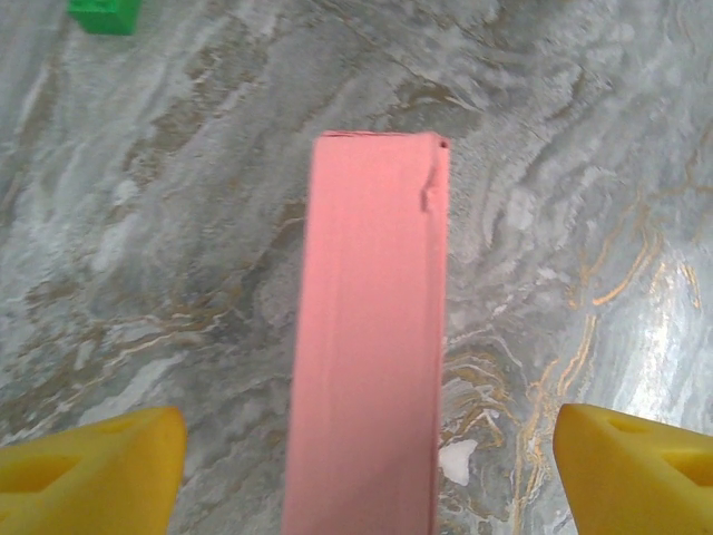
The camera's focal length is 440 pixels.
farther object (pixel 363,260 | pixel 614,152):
pixel 614,152
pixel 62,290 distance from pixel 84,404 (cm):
6.5
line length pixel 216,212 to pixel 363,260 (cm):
14.7
